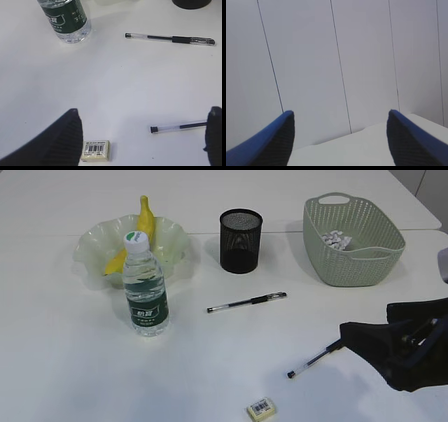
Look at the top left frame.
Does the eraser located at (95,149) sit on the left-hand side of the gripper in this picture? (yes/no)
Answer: yes
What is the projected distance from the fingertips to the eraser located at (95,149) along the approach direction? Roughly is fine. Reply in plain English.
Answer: About 5 inches, forward only.
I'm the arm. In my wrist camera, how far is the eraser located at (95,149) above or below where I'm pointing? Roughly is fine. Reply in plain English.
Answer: Shift 5 inches down to line up.
